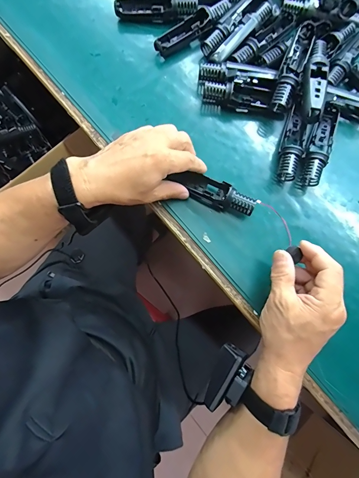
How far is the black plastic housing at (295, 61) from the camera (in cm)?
39.4
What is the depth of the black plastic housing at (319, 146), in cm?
39.5
